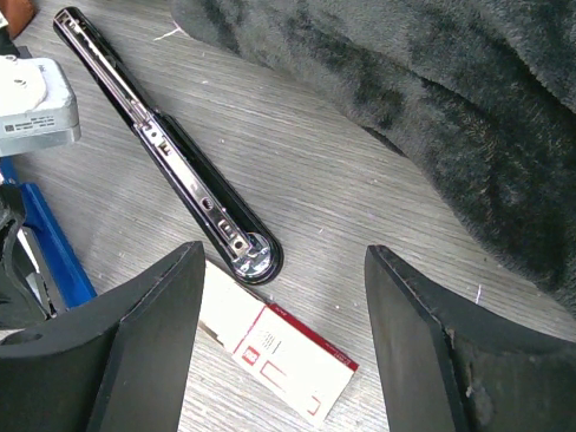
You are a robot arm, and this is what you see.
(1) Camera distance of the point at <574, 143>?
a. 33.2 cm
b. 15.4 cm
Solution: b. 15.4 cm
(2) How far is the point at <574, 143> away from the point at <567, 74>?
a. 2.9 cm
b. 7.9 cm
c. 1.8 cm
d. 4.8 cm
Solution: a. 2.9 cm
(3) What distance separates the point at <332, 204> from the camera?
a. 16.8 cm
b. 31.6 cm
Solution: b. 31.6 cm
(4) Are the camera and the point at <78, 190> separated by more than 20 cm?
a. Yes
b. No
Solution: a. Yes
